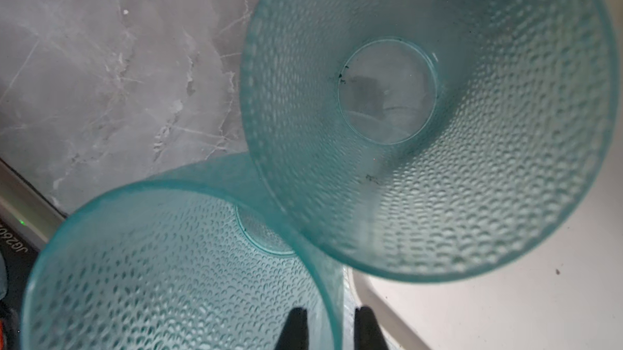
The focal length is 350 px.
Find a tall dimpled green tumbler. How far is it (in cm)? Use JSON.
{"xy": [360, 113], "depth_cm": 18.9}
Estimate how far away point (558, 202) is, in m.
0.075
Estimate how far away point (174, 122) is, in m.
0.197
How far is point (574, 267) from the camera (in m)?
0.185
